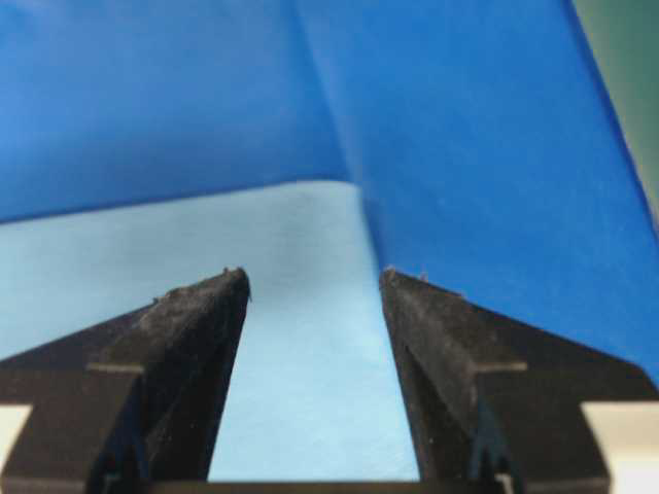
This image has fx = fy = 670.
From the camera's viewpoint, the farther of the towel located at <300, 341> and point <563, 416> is the towel located at <300, 341>.
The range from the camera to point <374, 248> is 314 millimeters.
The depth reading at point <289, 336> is 294 millimeters.
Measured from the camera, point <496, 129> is 346 millimeters away.
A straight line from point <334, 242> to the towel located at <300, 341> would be 49 millimeters long.
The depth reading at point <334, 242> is 311 millimeters.
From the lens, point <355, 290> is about 305 millimeters away.
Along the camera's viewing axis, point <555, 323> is 315 millimeters out.
